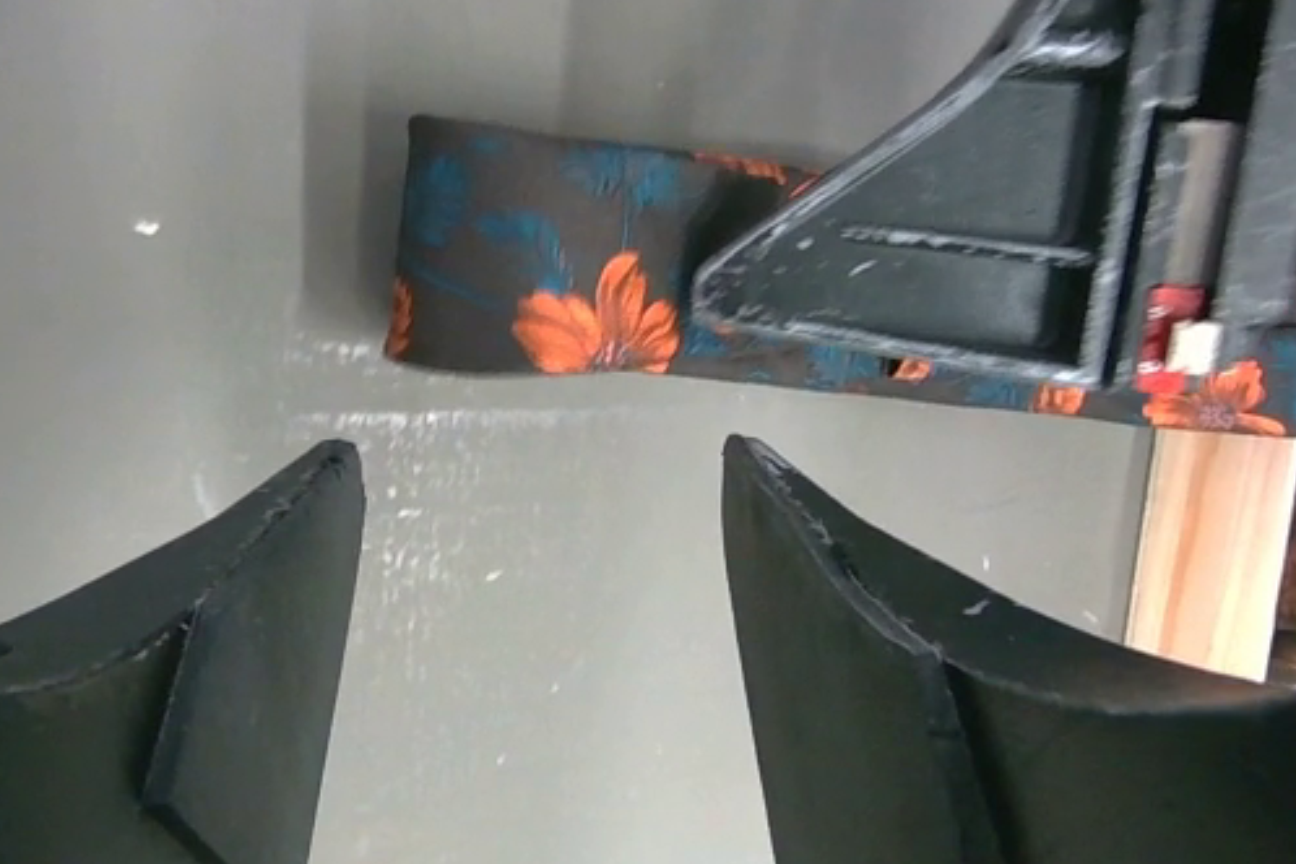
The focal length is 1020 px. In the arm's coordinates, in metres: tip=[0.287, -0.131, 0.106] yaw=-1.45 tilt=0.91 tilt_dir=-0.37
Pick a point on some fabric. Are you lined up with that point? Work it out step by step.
Fabric: pixel (550, 251)
Spot straight below the gripper: (326, 382)
Offset right in the picture ≈ 0.030 m
Offset up in the picture ≈ 0.030 m
Picture right, in the arm's axes = (cos(yaw), sin(yaw)) = (cos(-1.45), sin(-1.45)) = (0.121, -0.993)
Picture up, in the arm's axes = (-sin(yaw), cos(yaw)) = (0.993, 0.121)
Move = offset right × picture right + offset up × picture up = 0.030 × (0.121, -0.993) + 0.030 × (0.993, 0.121) = (0.033, -0.026) m
Target = tip + move = (0.287, -0.131) + (0.033, -0.026) = (0.320, -0.157) m
Distance to move = √(0.033² + (-0.026)²) = 0.042 m
Lined up (within 0.02 m)? 0.042 ≥ 0.02, so no
